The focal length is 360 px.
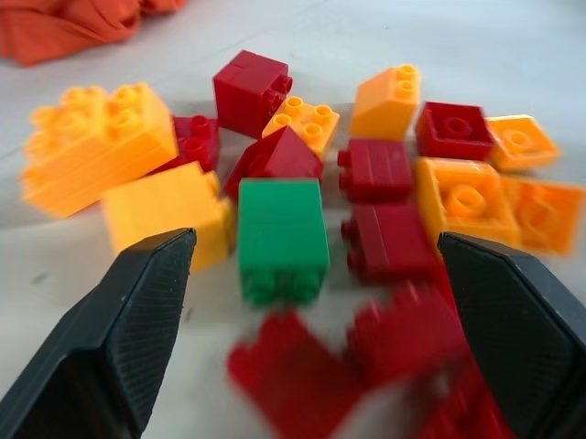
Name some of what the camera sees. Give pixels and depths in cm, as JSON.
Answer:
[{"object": "plain yellow brick", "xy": [165, 212], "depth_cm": 13.5}]

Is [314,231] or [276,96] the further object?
[276,96]

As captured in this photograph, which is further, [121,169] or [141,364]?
[121,169]

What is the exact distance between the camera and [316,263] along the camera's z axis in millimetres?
120

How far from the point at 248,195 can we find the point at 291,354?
59mm

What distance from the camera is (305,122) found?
182 millimetres

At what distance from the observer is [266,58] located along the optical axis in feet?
0.643

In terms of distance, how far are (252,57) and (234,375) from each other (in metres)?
0.161

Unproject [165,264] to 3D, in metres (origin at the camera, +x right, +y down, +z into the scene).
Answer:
(-0.028, 0.010, 0.080)

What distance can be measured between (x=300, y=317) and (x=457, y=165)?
0.096 meters

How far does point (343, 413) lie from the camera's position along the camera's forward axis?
0.106 metres

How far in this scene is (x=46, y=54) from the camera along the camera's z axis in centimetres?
23.6

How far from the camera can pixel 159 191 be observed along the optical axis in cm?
14.1

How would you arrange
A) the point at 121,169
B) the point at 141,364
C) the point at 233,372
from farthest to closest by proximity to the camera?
1. the point at 121,169
2. the point at 233,372
3. the point at 141,364

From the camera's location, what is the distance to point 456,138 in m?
0.177

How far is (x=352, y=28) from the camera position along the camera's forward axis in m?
0.281

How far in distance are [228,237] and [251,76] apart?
3.60 inches

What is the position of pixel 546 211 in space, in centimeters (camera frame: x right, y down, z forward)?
(10.5, -0.4, 14.8)
